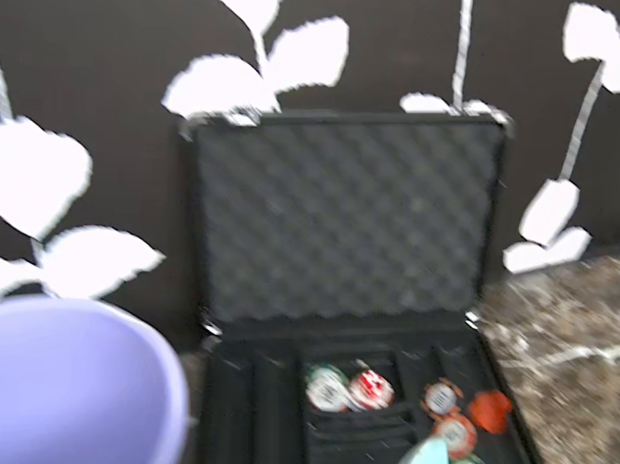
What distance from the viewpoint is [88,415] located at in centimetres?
37.5

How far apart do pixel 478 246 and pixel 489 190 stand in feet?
0.190

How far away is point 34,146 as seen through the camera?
460 millimetres

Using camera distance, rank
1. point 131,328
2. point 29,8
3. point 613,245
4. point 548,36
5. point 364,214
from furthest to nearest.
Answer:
point 613,245 > point 548,36 > point 364,214 > point 29,8 > point 131,328

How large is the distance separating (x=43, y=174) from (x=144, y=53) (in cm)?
13.2

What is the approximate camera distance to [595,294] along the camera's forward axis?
2.133 ft

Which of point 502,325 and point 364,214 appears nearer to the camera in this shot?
point 364,214

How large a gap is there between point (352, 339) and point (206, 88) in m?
0.269

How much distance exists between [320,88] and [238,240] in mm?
158

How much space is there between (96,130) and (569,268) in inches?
24.99

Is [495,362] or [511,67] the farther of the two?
[511,67]

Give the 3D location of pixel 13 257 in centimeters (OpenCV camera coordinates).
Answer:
(-27.2, 2.6, 50.0)

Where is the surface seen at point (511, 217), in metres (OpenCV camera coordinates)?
(0.268, -0.017, 0.669)

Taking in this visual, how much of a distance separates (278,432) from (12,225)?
29.5 centimetres

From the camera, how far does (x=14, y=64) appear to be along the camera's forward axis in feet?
1.406

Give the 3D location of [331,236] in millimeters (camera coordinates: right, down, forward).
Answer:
(23, 7, 520)

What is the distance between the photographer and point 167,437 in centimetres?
26.6

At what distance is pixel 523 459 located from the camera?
0.424 meters

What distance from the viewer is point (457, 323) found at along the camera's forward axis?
0.547 m

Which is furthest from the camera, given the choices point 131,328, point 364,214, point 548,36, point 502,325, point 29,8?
point 502,325

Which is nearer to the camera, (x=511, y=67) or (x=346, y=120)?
(x=346, y=120)

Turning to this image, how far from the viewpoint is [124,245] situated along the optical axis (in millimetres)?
527

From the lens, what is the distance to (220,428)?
1.506ft
